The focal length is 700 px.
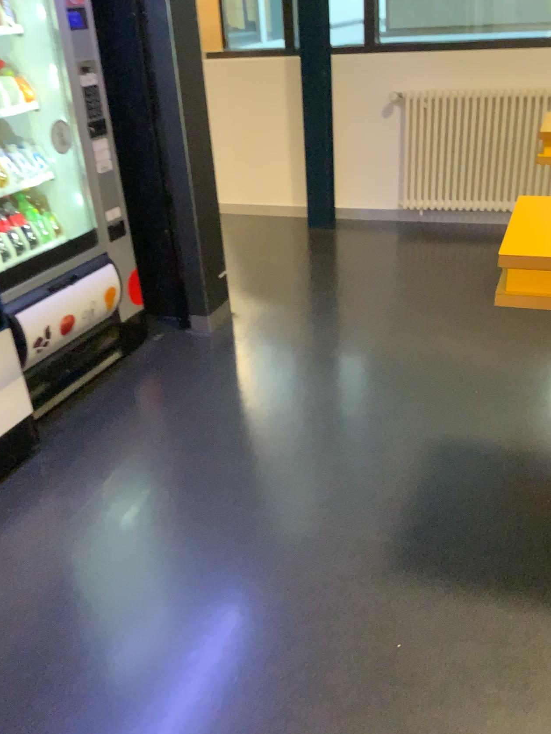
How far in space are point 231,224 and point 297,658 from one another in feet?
11.9

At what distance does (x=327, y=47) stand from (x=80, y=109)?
7.48 ft

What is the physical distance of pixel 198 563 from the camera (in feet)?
6.55

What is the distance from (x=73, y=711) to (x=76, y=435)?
1210 mm

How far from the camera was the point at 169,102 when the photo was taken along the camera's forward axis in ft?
9.96

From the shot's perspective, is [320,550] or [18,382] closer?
[320,550]

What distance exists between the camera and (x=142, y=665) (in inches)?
66.8

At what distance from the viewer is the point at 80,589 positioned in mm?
1932

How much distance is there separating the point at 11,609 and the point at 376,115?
151 inches

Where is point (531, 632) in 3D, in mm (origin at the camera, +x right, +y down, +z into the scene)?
(625, 649, 1699)

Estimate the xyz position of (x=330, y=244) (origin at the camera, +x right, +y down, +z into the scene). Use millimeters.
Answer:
(351, -781, 4478)

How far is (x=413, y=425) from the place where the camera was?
8.39 feet

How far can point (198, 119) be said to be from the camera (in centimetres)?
314

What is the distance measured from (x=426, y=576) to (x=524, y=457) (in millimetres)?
662

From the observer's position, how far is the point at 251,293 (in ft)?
12.4

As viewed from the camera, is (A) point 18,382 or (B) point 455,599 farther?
(A) point 18,382

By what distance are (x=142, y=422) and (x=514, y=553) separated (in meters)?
1.44

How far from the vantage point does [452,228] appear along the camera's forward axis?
4.61 m

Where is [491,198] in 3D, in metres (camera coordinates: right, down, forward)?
(1.41, -1.10, 4.55)

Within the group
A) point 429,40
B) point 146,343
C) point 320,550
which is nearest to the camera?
point 320,550

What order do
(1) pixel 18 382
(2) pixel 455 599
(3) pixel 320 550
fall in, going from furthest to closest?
(1) pixel 18 382 → (3) pixel 320 550 → (2) pixel 455 599

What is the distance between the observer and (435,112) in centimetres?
446
